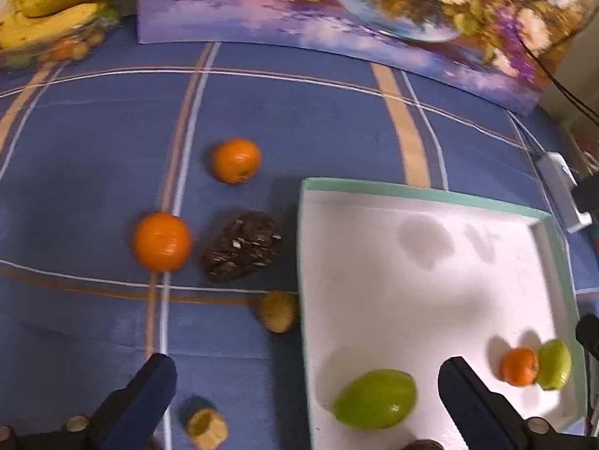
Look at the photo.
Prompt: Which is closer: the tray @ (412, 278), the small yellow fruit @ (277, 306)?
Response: The small yellow fruit.

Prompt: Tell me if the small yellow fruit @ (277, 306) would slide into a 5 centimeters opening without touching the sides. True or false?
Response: True.

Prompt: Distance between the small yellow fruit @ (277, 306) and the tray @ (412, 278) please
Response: Around 11.1 centimeters.

